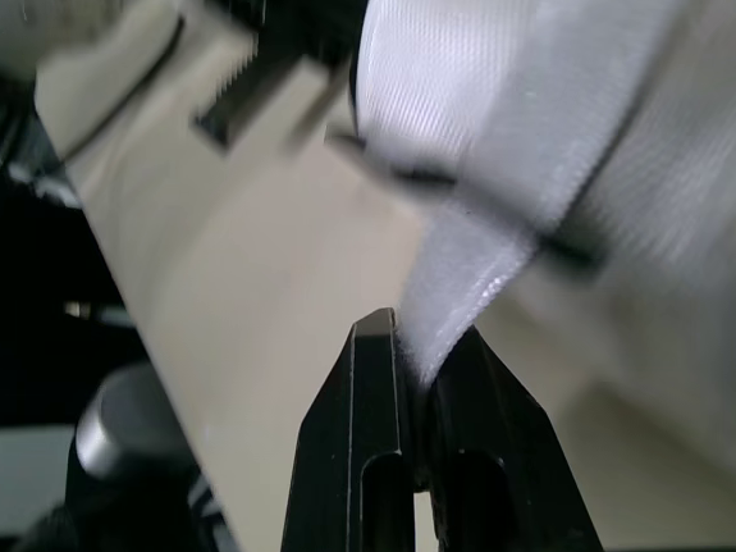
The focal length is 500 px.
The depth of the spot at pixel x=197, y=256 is 20 centimetres.
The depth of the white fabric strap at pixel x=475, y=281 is 6 centimetres.
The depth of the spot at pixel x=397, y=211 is 16 centimetres.
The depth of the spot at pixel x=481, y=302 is 6 centimetres.
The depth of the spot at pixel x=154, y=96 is 27 centimetres.
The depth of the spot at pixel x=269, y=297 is 17 centimetres.
